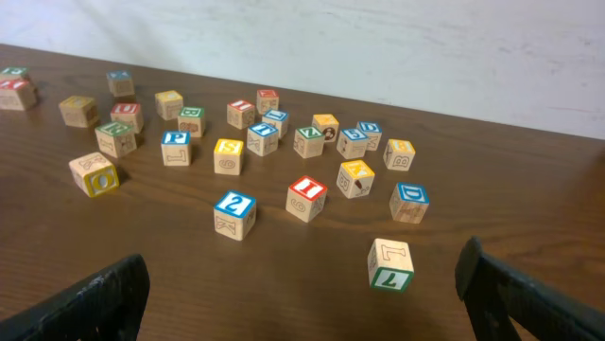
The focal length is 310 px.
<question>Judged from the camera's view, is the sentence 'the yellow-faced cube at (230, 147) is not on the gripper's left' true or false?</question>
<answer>false</answer>
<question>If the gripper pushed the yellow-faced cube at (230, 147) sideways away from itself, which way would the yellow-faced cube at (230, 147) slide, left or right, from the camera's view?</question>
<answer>left</answer>
